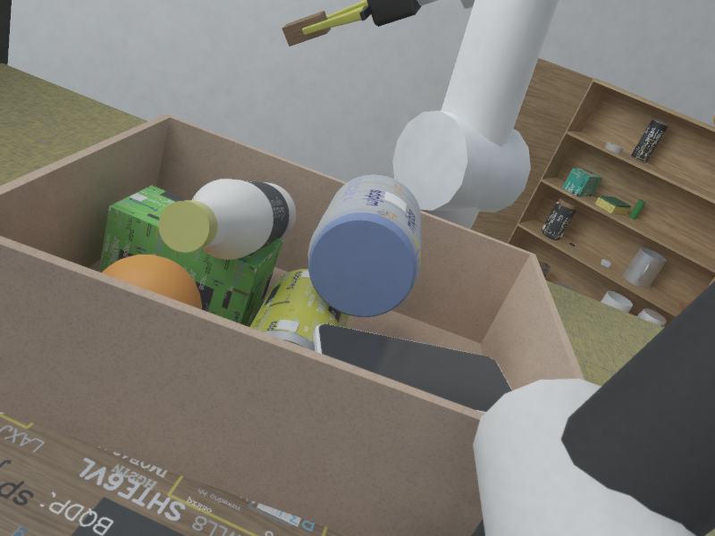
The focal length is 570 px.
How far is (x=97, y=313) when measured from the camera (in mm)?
315

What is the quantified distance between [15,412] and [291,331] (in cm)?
17.9

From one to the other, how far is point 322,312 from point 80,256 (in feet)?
0.710

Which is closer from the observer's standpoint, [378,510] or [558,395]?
[558,395]

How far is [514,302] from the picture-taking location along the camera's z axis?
0.574m

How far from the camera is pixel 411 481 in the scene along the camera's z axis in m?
0.340

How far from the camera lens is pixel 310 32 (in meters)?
0.856

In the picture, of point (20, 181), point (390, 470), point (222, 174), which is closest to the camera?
point (390, 470)

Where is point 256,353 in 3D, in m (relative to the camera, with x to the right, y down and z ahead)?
(-0.055, 0.047, 0.314)

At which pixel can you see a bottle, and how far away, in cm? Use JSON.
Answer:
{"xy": [229, 219], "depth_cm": 37.3}

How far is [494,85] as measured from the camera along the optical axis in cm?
59.9

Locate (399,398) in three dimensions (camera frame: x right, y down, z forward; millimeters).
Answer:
(23, 72, 315)

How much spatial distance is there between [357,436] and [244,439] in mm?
69

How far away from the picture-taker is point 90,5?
2.408m

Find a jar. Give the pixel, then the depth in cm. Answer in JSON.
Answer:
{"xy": [367, 247], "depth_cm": 41.6}

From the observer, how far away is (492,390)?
406mm

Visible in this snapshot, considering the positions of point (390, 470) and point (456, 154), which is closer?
point (390, 470)

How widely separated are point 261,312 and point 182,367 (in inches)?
4.84

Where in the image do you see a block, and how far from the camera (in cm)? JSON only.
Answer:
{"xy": [297, 28], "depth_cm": 86.9}

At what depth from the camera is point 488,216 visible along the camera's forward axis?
1.975 m
